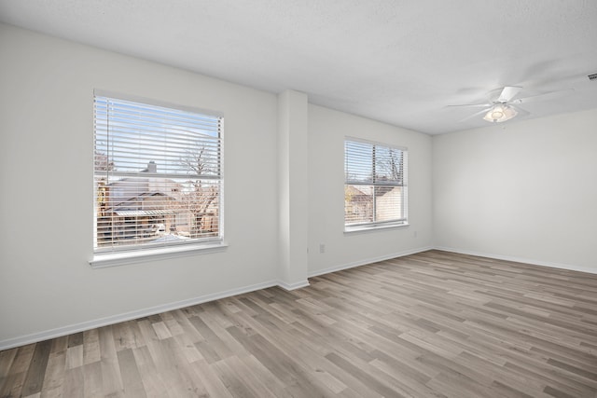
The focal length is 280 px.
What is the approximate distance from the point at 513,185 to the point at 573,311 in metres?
3.02

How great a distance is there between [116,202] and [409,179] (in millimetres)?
5323

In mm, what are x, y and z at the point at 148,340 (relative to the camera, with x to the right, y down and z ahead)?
(-1289, 1221, 2430)

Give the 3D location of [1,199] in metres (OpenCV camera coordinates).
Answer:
(-2.40, 0.01, 2.28)

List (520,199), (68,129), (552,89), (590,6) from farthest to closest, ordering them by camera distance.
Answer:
1. (520,199)
2. (552,89)
3. (68,129)
4. (590,6)

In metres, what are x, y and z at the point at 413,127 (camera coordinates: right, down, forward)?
(2.38, -1.48, 5.82)

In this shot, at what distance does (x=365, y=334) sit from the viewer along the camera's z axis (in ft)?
8.39

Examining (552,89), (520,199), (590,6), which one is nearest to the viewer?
(590,6)

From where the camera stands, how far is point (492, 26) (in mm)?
2338

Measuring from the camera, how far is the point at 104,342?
239 centimetres

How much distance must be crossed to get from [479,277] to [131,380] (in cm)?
459

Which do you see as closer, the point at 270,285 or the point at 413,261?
the point at 270,285

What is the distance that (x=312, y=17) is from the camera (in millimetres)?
2234

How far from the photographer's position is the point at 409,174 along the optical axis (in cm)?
607

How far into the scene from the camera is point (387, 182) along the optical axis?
18.8 feet

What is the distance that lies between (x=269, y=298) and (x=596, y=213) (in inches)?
211

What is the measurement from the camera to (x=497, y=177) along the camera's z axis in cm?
559

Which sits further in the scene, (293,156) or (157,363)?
(293,156)

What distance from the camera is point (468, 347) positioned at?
2328mm

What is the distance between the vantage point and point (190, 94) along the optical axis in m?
3.22

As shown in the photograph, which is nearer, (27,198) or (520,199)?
(27,198)

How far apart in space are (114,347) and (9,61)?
98.8 inches

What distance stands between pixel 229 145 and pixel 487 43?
9.41 feet
